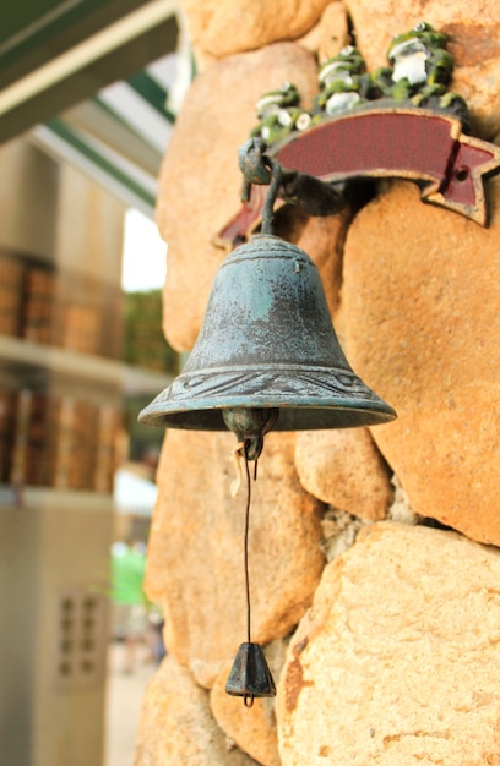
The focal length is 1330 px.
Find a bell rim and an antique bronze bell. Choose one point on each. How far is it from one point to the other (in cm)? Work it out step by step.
Bell rim: pixel (217, 404), depth ≈ 58.3 cm
Antique bronze bell: pixel (266, 370), depth ≈ 60.3 cm
Gap across the image ≈ 2.7 cm
Depth gap = 60.3 - 58.3 = 2.0 cm
Distance = sqrt(gap across the image^2 + depth gap^2) = sqrt(2.7^2 + 2.0^2) = 3.4 cm
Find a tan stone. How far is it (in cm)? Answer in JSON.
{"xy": [213, 173], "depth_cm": 78.9}
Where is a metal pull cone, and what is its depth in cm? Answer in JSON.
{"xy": [250, 674], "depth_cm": 62.4}
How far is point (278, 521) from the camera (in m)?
0.73
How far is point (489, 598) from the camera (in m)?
0.63
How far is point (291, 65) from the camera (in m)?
0.76
